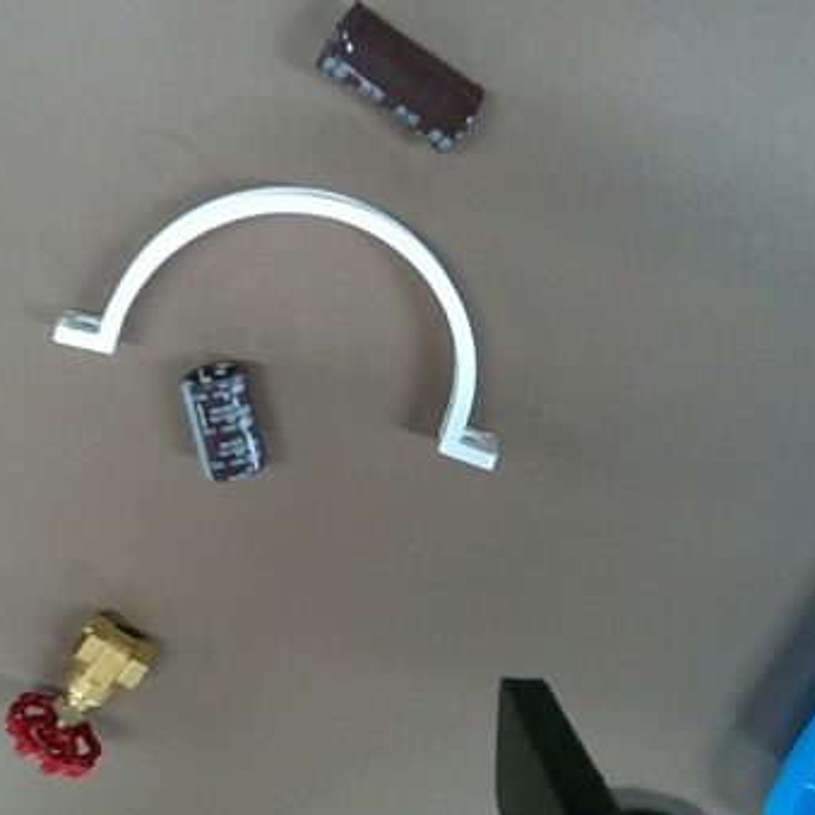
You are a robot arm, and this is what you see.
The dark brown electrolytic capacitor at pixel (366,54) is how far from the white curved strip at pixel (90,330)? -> Straight line: 15.9 cm.
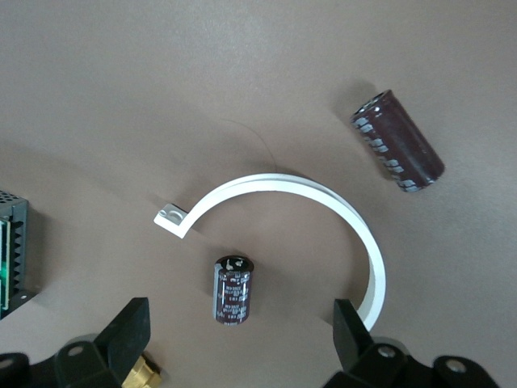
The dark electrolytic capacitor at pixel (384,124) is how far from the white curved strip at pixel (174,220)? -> Straight line: 15.9 cm.
